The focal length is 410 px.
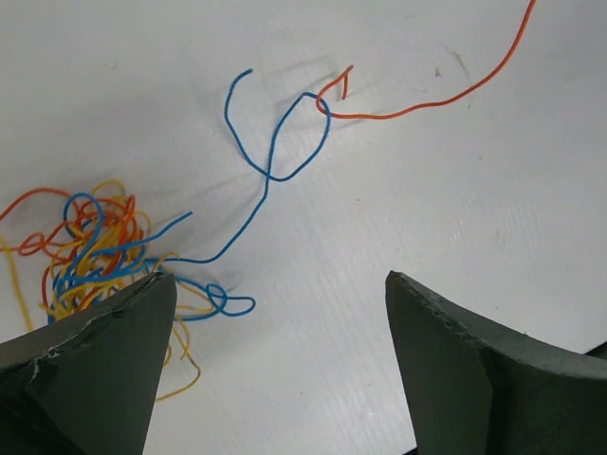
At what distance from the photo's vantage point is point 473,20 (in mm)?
250

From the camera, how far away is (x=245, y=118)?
0.229 metres

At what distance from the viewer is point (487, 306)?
0.941 ft

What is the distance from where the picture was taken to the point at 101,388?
0.289ft

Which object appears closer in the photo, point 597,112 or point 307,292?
point 307,292

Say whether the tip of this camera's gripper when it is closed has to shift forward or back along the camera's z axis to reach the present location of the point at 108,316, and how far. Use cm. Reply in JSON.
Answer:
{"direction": "back", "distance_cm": 5.3}

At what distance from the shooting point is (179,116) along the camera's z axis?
0.220m

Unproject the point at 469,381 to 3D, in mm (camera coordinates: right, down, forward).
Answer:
(33, 31, 84)

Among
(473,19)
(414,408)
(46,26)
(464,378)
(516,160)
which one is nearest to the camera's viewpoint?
(464,378)

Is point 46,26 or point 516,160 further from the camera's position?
point 516,160

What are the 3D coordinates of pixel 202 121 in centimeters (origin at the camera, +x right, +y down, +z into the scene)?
(-5.6, -5.8, 22.3)

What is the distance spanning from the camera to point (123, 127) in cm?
21.4

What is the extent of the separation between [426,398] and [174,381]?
0.182 m

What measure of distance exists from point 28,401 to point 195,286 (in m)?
0.176

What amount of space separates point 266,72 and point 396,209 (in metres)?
0.113

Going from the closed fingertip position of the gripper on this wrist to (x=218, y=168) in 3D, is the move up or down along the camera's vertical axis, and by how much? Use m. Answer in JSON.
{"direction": "up", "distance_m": 0.053}

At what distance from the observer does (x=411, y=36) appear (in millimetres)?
243

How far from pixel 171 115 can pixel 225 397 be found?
0.172 meters

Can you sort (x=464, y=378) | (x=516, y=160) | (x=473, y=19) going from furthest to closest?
(x=516, y=160)
(x=473, y=19)
(x=464, y=378)

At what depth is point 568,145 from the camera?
0.919ft

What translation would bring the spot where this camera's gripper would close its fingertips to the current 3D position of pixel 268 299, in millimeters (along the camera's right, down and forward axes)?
(-12, 23, 100)

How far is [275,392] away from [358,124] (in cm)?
17.4

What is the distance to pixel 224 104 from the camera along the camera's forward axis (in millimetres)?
225

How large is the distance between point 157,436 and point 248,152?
18.2 centimetres

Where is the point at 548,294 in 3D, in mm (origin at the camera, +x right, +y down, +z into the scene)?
(173, 47, 297)

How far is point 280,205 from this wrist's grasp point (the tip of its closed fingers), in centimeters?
9.8

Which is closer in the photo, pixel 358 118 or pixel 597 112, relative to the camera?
pixel 358 118
